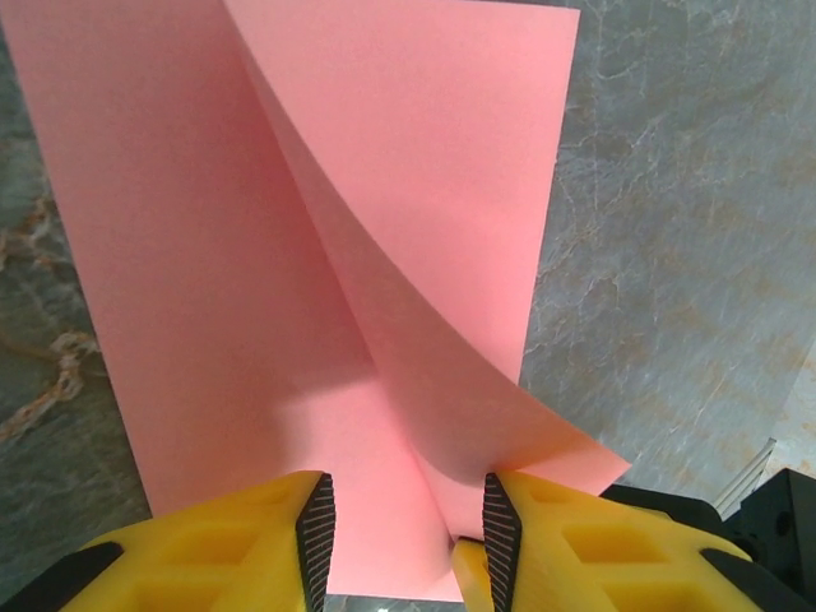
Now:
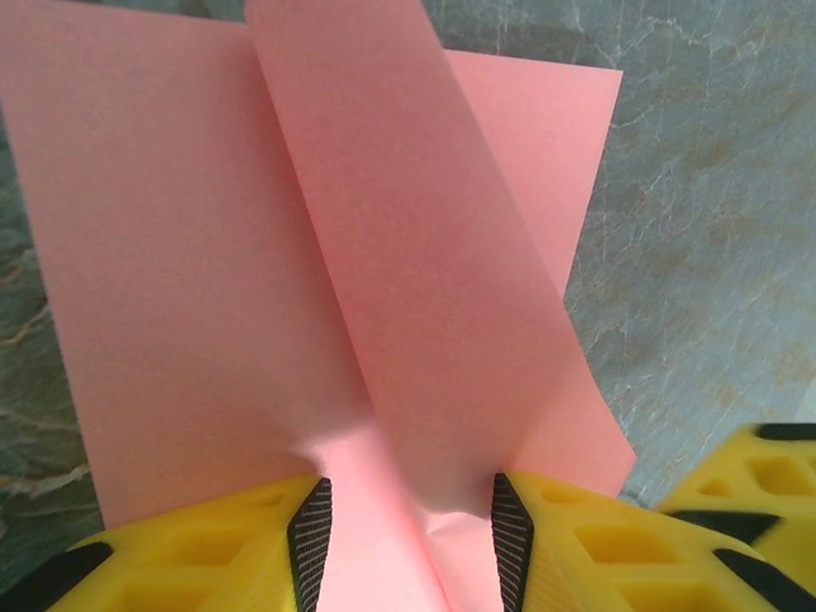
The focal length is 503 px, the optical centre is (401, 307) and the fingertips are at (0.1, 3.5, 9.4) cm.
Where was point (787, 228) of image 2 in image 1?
[768, 202]
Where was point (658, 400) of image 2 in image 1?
[651, 362]
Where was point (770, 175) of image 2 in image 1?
[750, 144]
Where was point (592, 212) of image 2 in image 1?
[583, 158]
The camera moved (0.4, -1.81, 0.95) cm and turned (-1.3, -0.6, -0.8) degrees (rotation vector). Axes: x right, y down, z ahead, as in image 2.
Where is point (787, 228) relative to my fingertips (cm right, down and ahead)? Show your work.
In image 1: (768, 202)
Lens distortion: small
With the camera's turn undone = (768, 202) rotated by (1.3, 0.6, 0.8) degrees = (780, 194)
Parallax in y = 194 - 228 = -34 px
Pixels from centre = 194 - 307 = -113 px
Depth = (focal length · move down - pixels from centre · move ahead) / parallax = (503 · (-1.81) - (-113) · 0.95) / (-34) = (-910.43 - (-107.35)) / (-34) = -803.08 / (-34) = 23.6 cm
Right of the camera ≈ 18.3 cm
Down from the camera ≈ -3.7 cm
From the fingertips = (right, down, depth) - fingertips = (18.3, -3.7, 23.6) - (0.1, 3.5, 9.4) = (18.2, -7.2, 14.2) cm
Is that point where the fingertips would close? no
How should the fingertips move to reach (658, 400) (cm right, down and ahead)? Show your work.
In image 1: (651, 362)
Lens distortion: small
With the camera's turn undone = (651, 362) rotated by (1.3, 0.6, 0.8) degrees = (656, 354)
Parallax in y = 354 - 400 = -46 px
Pixels from centre = 354 - 307 = 47 px
Depth = (focal length · move down - pixels from centre · move ahead) / parallax = (503 · (-1.81) - 47 · 0.95) / (-46) = (-910.43 - 44.65) / (-46) = -955.08 / (-46) = 20.8 cm
Right of the camera = (x - centre x) · depth / focal length = (658 - 401) · 20.8 / 503 = 10.6 cm
Down from the camera = (y - centre y) · depth / focal length = (400 - 307) · 20.8 / 503 = 3.8 cm
From the fingertips = (right, down, depth) - fingertips = (10.6, 3.8, 20.8) - (0.1, 3.5, 9.4) = (10.5, 0.3, 11.4) cm
Is that point where the fingertips would close? no
